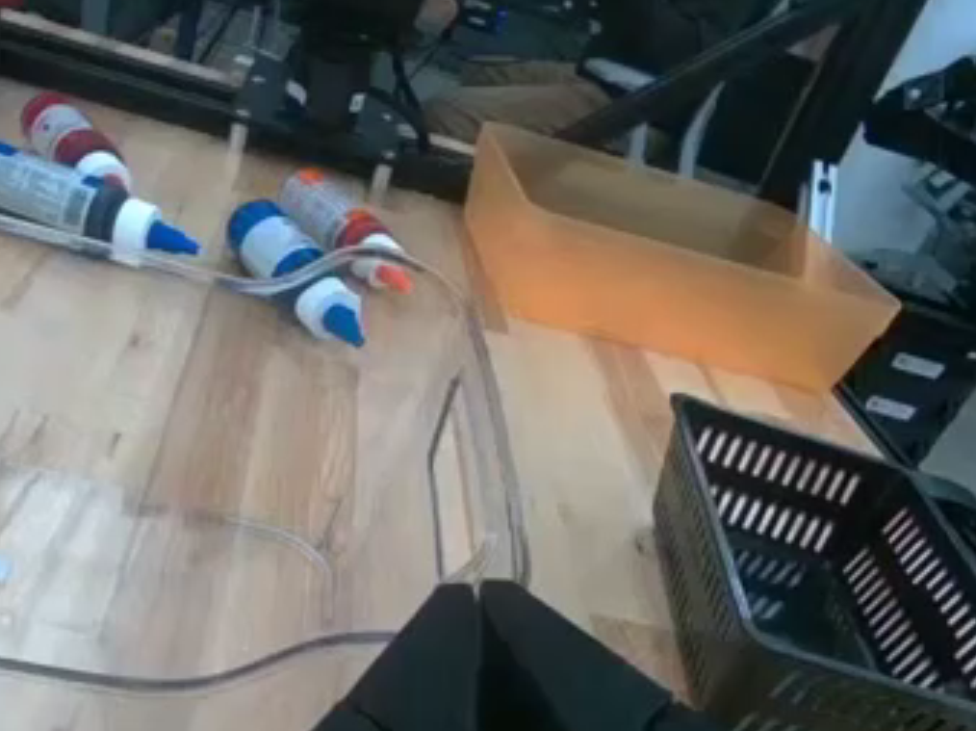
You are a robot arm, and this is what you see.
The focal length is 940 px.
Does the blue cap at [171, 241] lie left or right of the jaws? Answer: left
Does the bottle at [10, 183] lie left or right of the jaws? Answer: left
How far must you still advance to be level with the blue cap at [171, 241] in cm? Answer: 38.7 centimetres
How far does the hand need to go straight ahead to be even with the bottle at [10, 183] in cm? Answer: 38.1 centimetres
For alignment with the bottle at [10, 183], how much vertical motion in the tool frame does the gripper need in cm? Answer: up 2.4 centimetres
